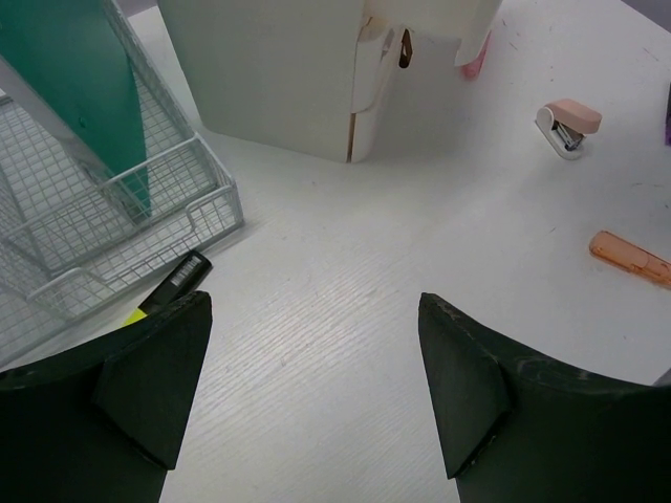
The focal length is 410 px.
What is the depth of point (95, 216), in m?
0.415
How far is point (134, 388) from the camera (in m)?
0.092
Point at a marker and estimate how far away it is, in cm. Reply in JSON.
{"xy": [194, 267], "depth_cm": 38.6}
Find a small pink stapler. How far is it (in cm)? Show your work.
Location: (564, 121)
Edge pixels: (541, 109), (584, 137)
Size in pixels = √((584 - 541)² + (137 - 109)²) = 51 px
Physical size ≈ 5.6 cm
Distance from the camera = focal length × physical size / size in pixels = 410 × 5.6 / 51 = 45.0 cm
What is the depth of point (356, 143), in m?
0.419
